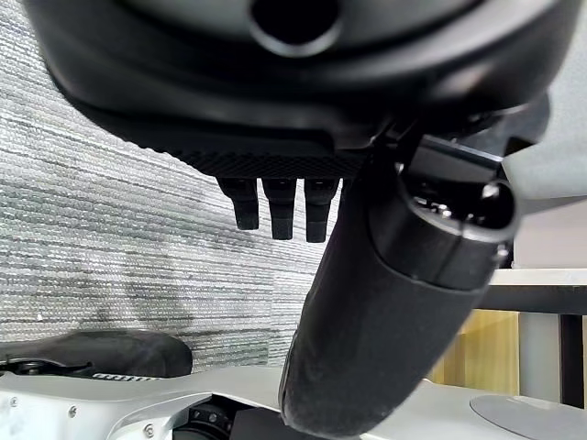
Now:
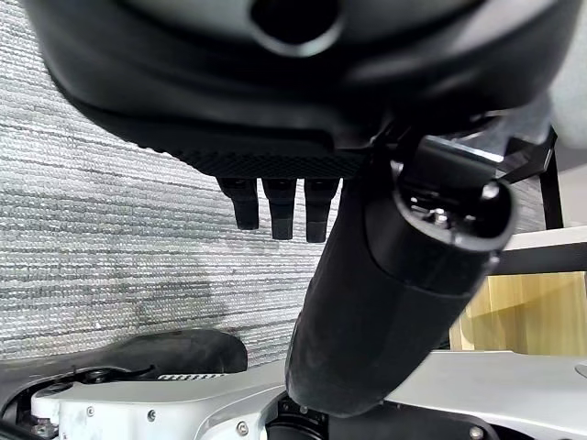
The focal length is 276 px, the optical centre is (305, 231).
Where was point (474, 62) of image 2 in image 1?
on the gripper
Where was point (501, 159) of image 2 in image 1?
on the gripper
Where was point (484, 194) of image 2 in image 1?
on the gripper
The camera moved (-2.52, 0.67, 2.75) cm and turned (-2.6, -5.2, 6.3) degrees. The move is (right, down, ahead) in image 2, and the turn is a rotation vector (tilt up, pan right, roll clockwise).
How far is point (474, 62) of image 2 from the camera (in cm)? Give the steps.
In image 1: it moves with the camera, so can't triangulate
Depth by eye ~ 4.3 cm
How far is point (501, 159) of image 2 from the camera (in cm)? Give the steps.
In image 1: it moves with the camera, so can't triangulate
Depth by eye ~ 5.2 cm
